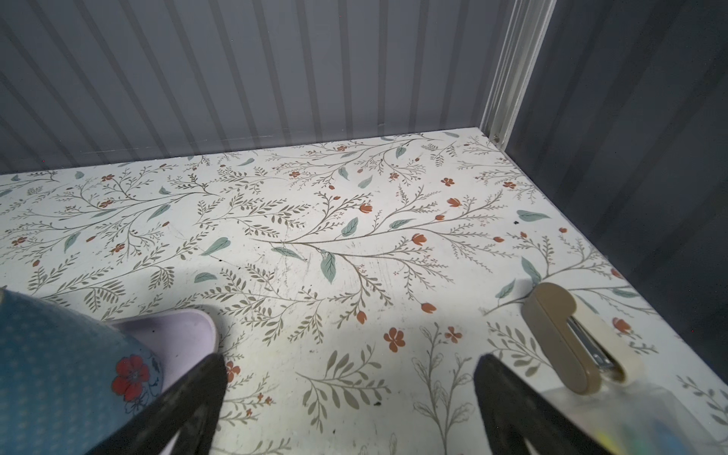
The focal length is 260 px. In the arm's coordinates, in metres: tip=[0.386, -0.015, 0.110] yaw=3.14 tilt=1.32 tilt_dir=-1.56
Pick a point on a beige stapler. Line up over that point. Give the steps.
Beige stapler: pixel (571, 338)
Spot straight below the gripper: (355, 436)
Error right in the image ≈ 0.144 m
Error up in the image ≈ 0.039 m
Image right, in the arm's axes = (cos(yaw), sin(yaw)) = (cos(3.14), sin(3.14)) = (-1.000, 0.002)
Image up, in the arm's axes = (-sin(yaw), cos(yaw)) = (-0.002, -1.000)
Move = error right × image right + error up × image up = 0.144 × (-1.000, 0.002) + 0.039 × (-0.002, -1.000) = (-0.144, -0.039) m
Target = tip + move = (0.386, -0.015) + (-0.144, -0.039) = (0.242, -0.054) m
Length of the move = √((-0.144)² + (-0.039)²) = 0.149 m
Lined up before moving (within 0.02 m)? 0.149 ≥ 0.02, so no
